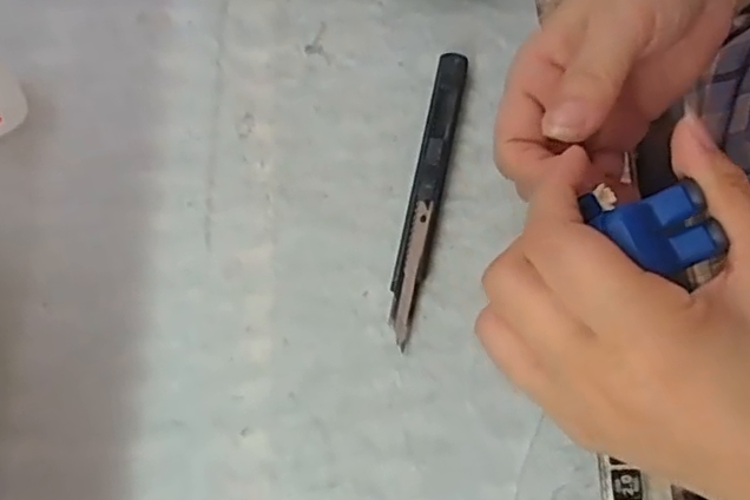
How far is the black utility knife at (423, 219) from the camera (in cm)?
33.4
